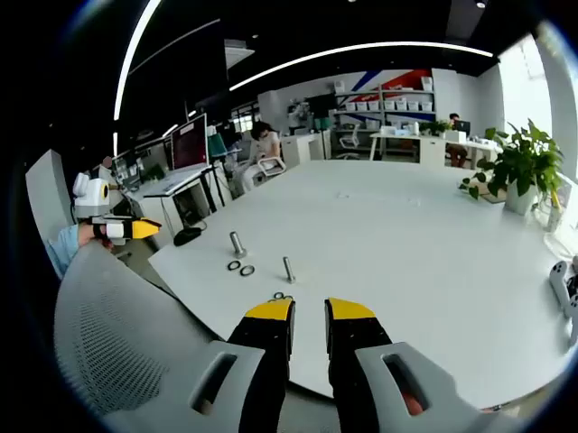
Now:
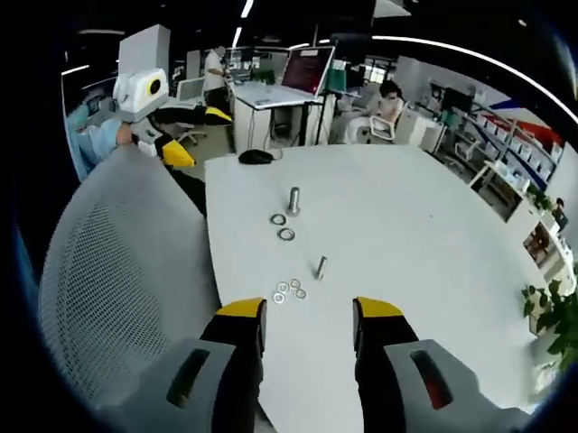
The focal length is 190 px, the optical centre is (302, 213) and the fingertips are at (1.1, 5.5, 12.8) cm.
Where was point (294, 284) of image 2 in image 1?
[278, 296]
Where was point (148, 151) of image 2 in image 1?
[117, 232]
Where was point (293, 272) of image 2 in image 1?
[271, 290]
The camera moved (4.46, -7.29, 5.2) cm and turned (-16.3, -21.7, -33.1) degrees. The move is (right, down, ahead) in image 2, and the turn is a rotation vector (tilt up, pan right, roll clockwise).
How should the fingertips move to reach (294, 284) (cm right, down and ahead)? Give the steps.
Same point in image 1: (278, 296)
Lens distortion: small
Corrected for the turn = (278, 296) rotated by (16.3, 21.7, 33.1) degrees = (323, 235)
Disparity in y = 235 - 284 = -49 px
Pixels from centre = 235 - 213 = 22 px
Depth = (focal length · move down - pixels from centre · move ahead) / disparity = (190 · (-7.29) - 22 · 5.2) / (-49) = (-1385.1 - 114.4) / (-49) = -1499.5 / (-49) = 30.6 cm
Right of the camera ≈ -1.3 cm
Down from the camera ≈ 12.1 cm
Offset = (right, down, depth) - fingertips = (-1.3, 12.1, 30.6) - (1.1, 5.5, 12.8) = (-2.4, 6.6, 17.8) cm
Between the fingers? no
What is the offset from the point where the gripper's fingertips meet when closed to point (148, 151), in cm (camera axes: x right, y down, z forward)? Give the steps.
Same point in image 1: (117, 232)
Lens distortion: too large to triangulate
Estimated depth ≈ 17.6 cm
Right of the camera ≈ -20.0 cm
Down from the camera ≈ -8.1 cm
Offset = (right, down, depth) - fingertips = (-20.0, -8.1, 17.6) - (1.1, 5.5, 12.8) = (-21.1, -13.6, 4.8) cm
Between the fingers? no
